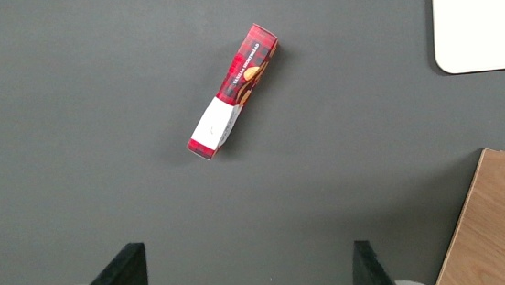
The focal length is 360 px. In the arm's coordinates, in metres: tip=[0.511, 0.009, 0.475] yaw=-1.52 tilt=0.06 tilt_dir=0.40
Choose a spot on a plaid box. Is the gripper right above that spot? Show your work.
Plaid box: pixel (253, 56)
Going straight down, the gripper lands at: (270, 130)
Error right in the picture ≈ -0.020 m
Error up in the picture ≈ 0.120 m
Picture right, in the arm's axes = (cos(yaw), sin(yaw)) = (cos(-1.52), sin(-1.52)) = (0.051, -0.999)
Picture up, in the arm's axes = (-sin(yaw), cos(yaw)) = (0.999, 0.051)
Move = error right × picture right + error up × picture up = -0.020 × (0.051, -0.999) + 0.120 × (0.999, 0.051) = (0.119, 0.026) m
New position = tip + move = (0.511, 0.009) + (0.119, 0.026) = (0.630, 0.035) m
Distance to move = √(0.119² + 0.026²) = 0.122 m
Lined up (within 0.02 m)? 0.122 ≥ 0.02, so no
